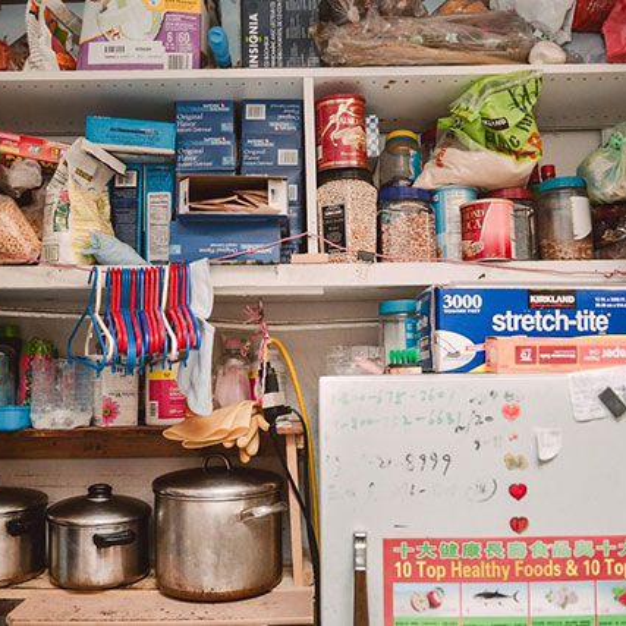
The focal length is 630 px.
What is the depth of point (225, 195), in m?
1.548
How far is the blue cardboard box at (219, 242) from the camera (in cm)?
157.1
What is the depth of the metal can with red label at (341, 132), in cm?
164.2
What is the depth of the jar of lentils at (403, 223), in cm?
164.7
